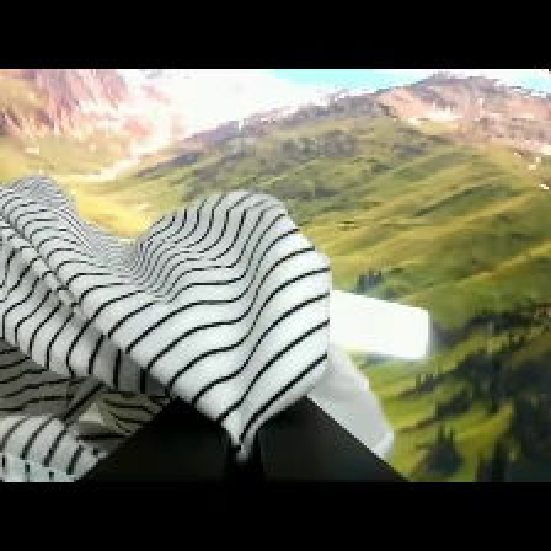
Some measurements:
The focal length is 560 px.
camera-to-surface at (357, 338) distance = 640 millimeters
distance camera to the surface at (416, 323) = 652 millimeters
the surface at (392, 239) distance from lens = 662 millimeters
